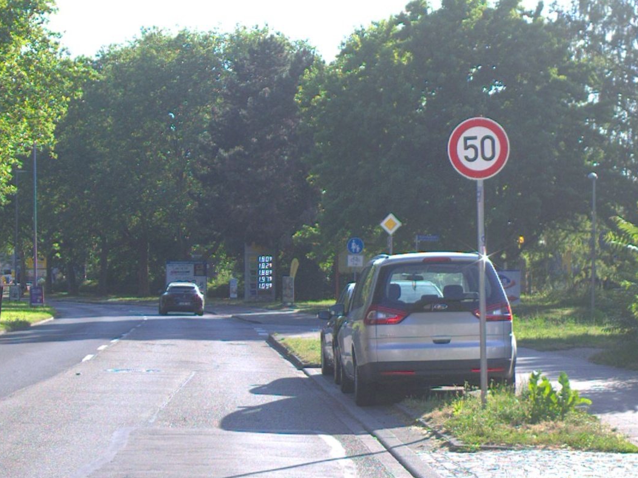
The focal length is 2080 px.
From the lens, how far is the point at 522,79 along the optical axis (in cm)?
7937

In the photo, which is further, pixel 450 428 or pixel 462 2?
pixel 462 2

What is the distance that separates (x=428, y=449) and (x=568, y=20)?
64.2 m

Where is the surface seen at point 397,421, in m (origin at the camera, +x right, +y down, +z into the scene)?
(0.78, 1.79, 20.60)

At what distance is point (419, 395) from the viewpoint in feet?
81.9

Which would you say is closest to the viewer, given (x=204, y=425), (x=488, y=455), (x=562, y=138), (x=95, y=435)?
(x=488, y=455)

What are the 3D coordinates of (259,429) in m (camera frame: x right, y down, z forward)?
(-0.55, 1.77, 19.45)

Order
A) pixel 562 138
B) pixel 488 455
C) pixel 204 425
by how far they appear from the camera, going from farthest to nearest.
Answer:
1. pixel 562 138
2. pixel 204 425
3. pixel 488 455

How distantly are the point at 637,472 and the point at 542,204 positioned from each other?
2421 inches

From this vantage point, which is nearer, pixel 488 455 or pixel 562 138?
pixel 488 455

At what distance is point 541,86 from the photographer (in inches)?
3045

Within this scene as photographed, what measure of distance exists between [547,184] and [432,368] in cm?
5430

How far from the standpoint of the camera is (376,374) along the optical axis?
77.4 feet

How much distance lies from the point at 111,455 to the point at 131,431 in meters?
2.72

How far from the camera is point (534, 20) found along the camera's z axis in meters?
77.9

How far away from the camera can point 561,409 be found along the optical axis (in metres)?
19.3

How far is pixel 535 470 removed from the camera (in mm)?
15221

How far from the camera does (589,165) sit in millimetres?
77641

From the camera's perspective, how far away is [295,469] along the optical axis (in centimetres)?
1553

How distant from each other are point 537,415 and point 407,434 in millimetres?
1199

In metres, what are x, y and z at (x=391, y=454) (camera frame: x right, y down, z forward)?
(0.59, 1.76, 17.13)

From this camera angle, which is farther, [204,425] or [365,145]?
[365,145]

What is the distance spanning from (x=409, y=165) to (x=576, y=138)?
20.7 feet
